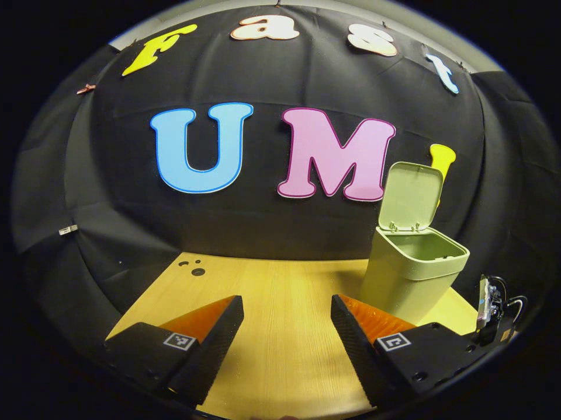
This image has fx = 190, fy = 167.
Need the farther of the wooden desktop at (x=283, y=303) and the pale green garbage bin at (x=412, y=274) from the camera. The wooden desktop is the more distant one.
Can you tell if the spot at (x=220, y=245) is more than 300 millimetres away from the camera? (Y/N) Y
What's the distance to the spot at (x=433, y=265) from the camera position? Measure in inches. 9 inches, roughly.
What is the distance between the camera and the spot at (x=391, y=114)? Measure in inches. That's 18 inches.
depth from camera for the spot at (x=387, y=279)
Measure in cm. Estimated at 31 centimetres.
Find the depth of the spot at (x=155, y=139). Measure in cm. Somewhere near 46 centimetres.
